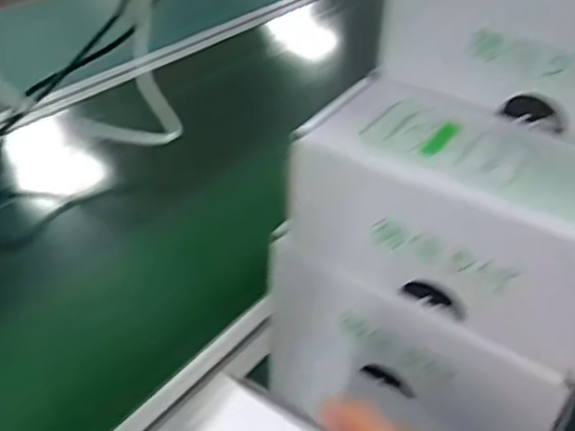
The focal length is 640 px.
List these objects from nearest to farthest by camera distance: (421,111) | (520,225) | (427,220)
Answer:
(520,225) → (427,220) → (421,111)

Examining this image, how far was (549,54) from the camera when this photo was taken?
0.324 metres

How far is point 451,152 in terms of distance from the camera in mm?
323

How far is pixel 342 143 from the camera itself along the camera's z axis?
0.330 metres

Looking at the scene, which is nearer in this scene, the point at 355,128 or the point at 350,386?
the point at 355,128

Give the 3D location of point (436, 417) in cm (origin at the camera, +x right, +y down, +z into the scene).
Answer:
(8.8, 12.0, 37.9)

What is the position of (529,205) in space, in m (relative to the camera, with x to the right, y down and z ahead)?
(0.112, -0.005, 0.293)

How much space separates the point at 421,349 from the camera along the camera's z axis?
35.9cm

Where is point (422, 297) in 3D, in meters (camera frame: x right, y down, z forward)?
(0.073, 0.044, 0.343)

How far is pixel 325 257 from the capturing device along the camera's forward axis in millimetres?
368

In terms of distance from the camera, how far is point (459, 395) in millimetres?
361

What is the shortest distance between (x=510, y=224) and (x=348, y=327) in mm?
132

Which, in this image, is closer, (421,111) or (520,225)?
(520,225)

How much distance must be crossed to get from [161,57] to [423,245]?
1.856ft

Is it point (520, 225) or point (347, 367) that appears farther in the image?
point (347, 367)

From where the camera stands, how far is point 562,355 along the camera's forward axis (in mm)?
310

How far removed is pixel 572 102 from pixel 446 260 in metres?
0.111

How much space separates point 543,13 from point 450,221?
0.124 metres

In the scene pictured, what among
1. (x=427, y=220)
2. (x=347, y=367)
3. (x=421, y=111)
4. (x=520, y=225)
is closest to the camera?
(x=520, y=225)

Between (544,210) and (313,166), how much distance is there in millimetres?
118

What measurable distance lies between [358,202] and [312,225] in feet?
0.119

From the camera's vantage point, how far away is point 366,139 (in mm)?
334

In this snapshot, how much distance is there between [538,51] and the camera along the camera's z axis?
32.6cm
